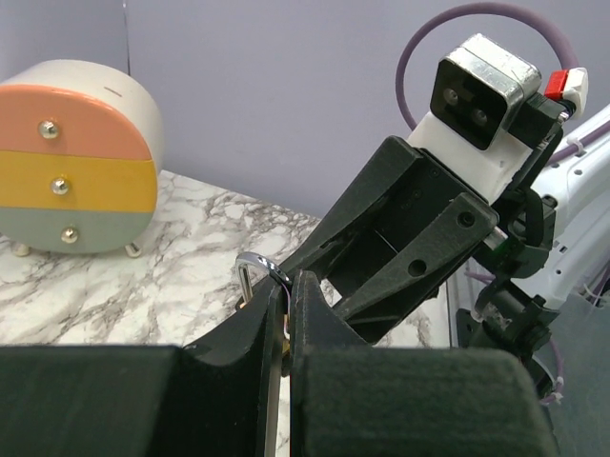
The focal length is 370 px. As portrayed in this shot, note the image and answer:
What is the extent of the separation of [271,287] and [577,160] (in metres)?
0.325

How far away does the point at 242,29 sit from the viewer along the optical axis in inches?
27.18

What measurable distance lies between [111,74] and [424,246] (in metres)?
0.551

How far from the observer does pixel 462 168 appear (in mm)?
198

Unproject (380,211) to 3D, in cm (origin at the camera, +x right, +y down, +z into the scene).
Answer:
(4.1, -1.2, 21.4)

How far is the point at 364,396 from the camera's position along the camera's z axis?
31 millimetres

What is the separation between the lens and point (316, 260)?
19.2cm

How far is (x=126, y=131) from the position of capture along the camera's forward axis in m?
0.468

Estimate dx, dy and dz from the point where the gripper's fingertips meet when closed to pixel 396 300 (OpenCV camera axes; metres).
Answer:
(0.054, 0.017, 0.051)

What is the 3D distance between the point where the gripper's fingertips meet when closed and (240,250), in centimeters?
51.9

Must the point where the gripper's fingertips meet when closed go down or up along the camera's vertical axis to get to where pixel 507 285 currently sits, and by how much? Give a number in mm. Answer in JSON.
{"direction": "down", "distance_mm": 46}

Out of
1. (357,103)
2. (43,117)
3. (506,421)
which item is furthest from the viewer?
(357,103)

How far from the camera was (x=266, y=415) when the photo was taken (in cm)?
6.8

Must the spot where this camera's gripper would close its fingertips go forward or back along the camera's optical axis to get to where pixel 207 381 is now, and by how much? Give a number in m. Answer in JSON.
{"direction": "back", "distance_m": 0.107}

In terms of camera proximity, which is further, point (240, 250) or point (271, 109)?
point (271, 109)

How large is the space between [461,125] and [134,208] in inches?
18.30

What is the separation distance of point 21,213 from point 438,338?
619mm

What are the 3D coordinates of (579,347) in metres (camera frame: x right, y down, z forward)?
(0.448, 0.188, 0.612)

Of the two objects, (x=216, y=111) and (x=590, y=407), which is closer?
(x=590, y=407)

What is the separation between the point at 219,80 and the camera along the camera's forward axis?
2.464ft

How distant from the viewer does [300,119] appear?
0.748 metres

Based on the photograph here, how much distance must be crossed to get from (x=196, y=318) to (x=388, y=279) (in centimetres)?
39.7

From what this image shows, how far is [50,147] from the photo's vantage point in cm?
45.5

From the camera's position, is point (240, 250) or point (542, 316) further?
point (240, 250)

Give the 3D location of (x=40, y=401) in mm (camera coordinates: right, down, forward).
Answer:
(-23, 14, 31)

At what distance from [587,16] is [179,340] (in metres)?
0.754

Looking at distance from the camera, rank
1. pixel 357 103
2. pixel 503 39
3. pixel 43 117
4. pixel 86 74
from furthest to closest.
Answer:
pixel 357 103, pixel 503 39, pixel 86 74, pixel 43 117
